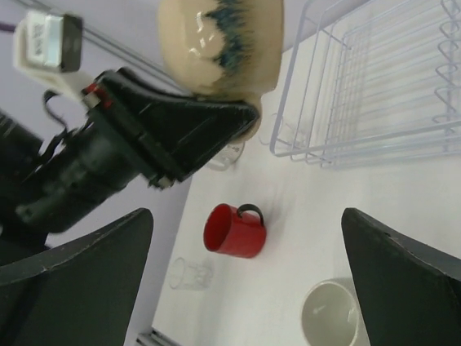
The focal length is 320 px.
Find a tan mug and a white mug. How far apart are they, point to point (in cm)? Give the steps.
Tan mug: pixel (220, 18), depth ≈ 21.1 cm
White mug: pixel (333, 326), depth ≈ 37.6 cm
Difference in the image plane ≈ 30.9 cm
Depth difference = 37.6 − 21.1 = 16.5 cm
Straight-line distance = √(difference in the image plane² + depth difference²) = √(30.9² + 16.5²) = 35.0 cm
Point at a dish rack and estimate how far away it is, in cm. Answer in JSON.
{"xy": [402, 79], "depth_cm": 48.1}
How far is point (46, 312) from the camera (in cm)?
7.3
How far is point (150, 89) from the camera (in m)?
0.255
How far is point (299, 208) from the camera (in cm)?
55.5
